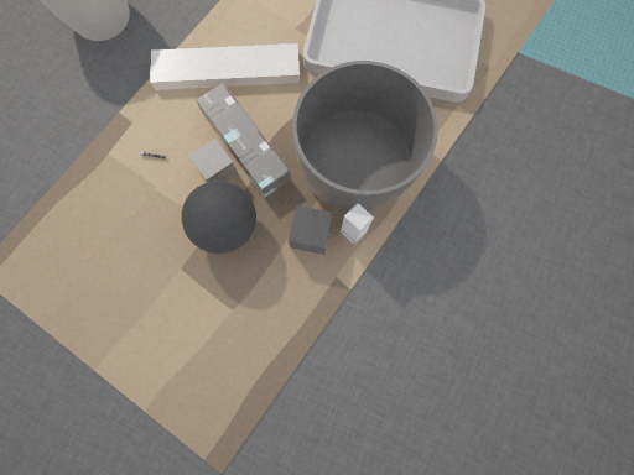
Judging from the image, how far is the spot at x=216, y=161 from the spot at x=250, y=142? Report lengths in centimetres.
3.3 cm

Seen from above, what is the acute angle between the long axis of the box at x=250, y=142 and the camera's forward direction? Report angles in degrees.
38°

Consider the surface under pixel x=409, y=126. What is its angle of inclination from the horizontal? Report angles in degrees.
84°

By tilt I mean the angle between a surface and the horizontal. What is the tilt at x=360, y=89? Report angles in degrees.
86°

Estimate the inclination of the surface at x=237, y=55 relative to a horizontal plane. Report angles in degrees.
0°

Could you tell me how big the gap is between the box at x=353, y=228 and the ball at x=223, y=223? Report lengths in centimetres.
6.7 cm

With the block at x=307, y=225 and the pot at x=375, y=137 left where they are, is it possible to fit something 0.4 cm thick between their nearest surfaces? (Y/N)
Y

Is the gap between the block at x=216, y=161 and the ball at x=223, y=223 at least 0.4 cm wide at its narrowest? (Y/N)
Y

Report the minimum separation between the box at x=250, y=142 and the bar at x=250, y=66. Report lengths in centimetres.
0.9 cm

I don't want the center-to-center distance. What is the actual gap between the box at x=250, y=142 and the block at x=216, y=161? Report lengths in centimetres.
0.6 cm

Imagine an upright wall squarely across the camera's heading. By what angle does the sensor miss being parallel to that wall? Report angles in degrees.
78°

